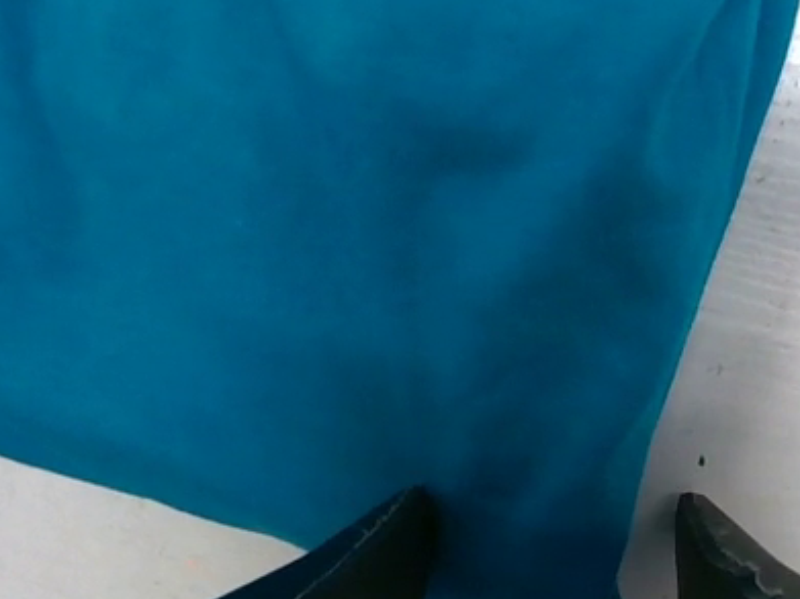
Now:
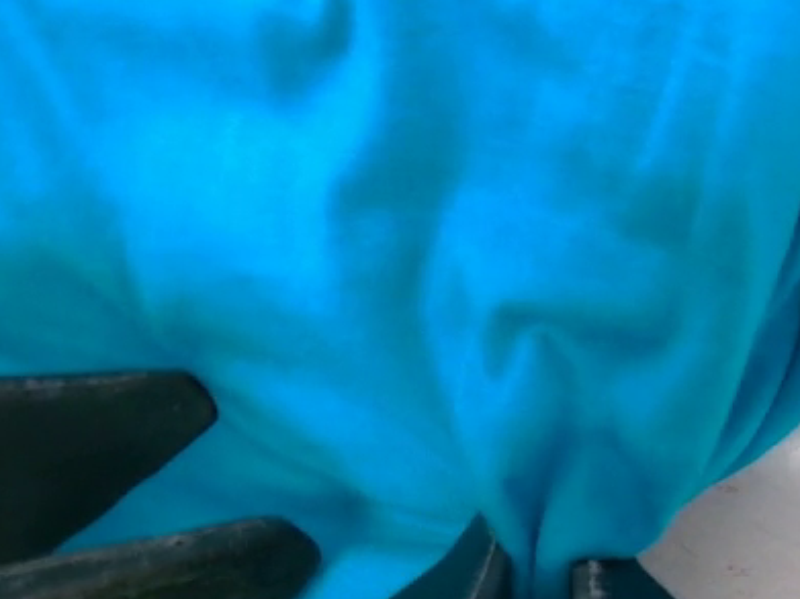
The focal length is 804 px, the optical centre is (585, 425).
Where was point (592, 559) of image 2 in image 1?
on the gripper
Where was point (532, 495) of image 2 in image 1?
moved
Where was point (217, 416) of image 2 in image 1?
out of view
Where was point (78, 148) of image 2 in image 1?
out of view
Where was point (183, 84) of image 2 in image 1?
out of view
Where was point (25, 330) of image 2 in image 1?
out of view
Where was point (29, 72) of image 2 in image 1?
out of view
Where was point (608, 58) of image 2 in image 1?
out of view
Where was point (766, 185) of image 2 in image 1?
out of view
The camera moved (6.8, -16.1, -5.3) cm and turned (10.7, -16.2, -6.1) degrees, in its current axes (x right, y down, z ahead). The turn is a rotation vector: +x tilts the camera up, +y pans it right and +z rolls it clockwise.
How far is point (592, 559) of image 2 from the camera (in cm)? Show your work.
Same point in image 1: it moves with the camera, so can't triangulate
Depth by eye ~ 10.9 cm
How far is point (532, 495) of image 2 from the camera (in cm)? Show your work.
Same point in image 1: it moved, so can't triangulate
Depth by eye ~ 11.9 cm
